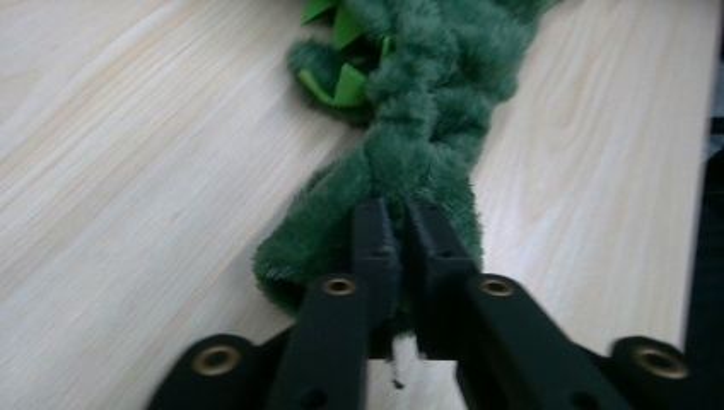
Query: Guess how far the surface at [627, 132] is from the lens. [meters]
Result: About 0.172 meters
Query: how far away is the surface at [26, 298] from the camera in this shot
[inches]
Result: About 3.8 inches
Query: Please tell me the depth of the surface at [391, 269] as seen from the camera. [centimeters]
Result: About 7.4 centimeters
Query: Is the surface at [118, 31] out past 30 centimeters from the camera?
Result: No
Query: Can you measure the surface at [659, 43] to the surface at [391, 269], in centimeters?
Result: About 23.1 centimeters
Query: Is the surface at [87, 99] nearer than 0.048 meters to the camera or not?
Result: No
